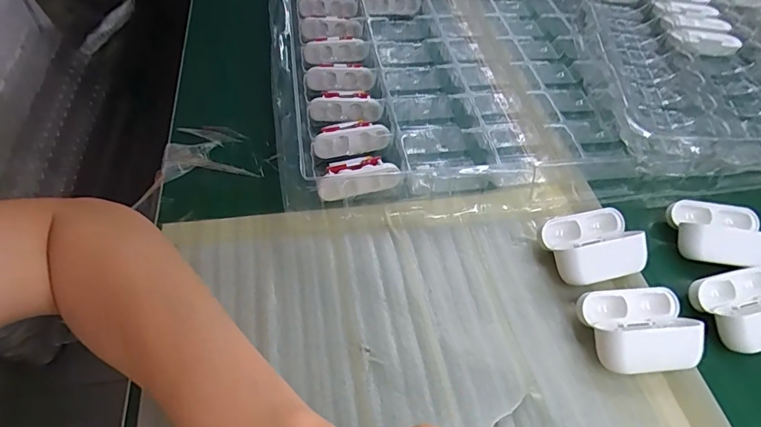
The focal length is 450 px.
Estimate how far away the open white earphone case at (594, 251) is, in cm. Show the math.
Edges: (548, 250), (644, 232)
Actual span: about 6.8 cm
Span in pixels = sqrt((644 - 548)^2 + (250 - 232)^2) = 98 px
Distance from the camera = focal length * actual span / span in pixels = 450 * 6.8 / 98 = 31.2 cm
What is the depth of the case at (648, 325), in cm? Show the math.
Edges: (582, 323), (704, 323)
Actual span: about 7.5 cm
Span in pixels = 704 - 582 = 122 px
Distance from the camera = focal length * actual span / span in pixels = 450 * 7.5 / 122 = 27.7 cm
